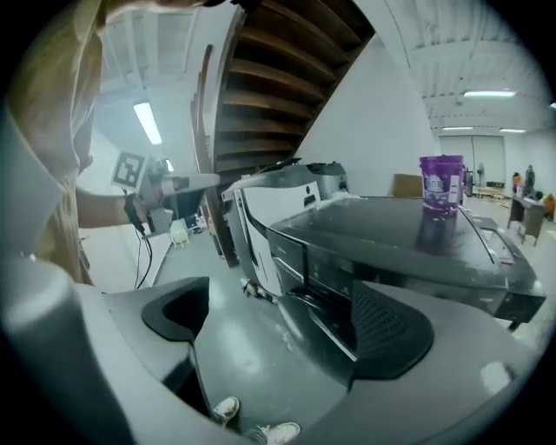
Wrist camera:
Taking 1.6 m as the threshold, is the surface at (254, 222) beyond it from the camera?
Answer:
nope
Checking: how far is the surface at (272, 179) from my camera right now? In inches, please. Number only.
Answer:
26.8
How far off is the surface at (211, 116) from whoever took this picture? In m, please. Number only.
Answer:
0.974
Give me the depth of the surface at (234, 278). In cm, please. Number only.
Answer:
152.9
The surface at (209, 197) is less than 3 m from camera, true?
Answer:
yep
